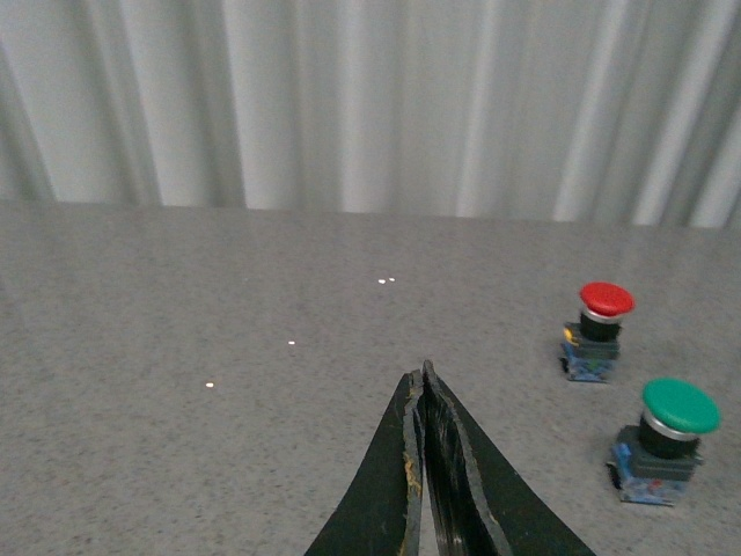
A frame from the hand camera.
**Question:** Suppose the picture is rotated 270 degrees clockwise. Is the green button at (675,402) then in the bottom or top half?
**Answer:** Top.

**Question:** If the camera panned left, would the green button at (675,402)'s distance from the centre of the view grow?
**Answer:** Yes.

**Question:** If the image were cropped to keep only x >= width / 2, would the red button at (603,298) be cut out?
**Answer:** No.

